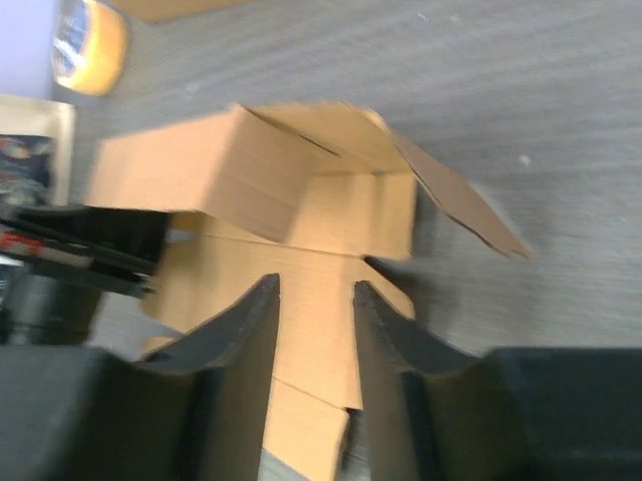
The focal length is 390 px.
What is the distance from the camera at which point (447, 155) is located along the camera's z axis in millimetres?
212

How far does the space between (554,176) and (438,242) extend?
6.2 cm

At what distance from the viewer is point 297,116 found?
15.1 cm

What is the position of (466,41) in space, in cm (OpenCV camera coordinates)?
(7.8, -10.7, 21.0)

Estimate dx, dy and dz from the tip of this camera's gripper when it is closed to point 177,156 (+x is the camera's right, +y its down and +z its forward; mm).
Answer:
(-64, -56, 30)

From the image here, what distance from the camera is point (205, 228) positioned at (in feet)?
1.108

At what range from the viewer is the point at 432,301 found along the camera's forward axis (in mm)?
210

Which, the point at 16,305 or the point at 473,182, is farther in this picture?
the point at 16,305

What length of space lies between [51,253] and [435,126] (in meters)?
0.239

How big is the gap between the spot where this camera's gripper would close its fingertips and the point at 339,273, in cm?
9.9

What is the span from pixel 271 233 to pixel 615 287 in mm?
146

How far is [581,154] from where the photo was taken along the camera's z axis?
17.4 cm

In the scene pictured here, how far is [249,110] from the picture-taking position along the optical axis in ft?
0.521

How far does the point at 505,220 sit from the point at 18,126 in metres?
0.605

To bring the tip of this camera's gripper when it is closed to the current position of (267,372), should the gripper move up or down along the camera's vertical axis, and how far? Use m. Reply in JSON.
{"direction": "down", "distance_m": 0.023}

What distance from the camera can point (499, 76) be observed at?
198 mm

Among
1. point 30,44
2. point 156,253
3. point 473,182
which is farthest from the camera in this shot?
point 30,44

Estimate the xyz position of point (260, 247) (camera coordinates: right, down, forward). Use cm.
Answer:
(-4.6, 0.5, 29.4)

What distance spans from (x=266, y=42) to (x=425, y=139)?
17.1cm

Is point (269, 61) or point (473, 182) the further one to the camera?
point (269, 61)

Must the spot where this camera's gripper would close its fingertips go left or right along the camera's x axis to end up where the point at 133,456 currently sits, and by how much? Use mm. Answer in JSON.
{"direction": "left", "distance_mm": 19}

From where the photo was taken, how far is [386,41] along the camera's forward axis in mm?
242

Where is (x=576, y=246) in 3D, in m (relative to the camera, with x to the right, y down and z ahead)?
(0.112, 0.003, 0.172)

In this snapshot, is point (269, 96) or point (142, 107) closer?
point (269, 96)

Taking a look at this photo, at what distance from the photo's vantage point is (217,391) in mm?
64

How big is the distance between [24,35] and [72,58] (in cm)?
30.8

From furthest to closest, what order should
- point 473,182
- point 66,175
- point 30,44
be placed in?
point 30,44 → point 66,175 → point 473,182
